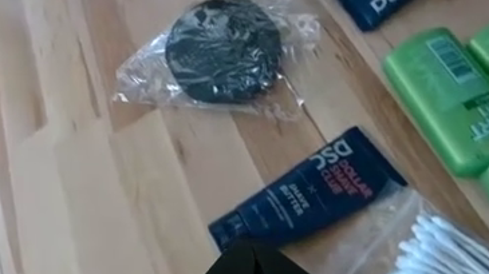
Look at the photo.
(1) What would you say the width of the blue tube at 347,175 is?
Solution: 3.4 cm
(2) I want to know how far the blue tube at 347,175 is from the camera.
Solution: 23.1 cm
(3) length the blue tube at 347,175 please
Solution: 10.1 cm
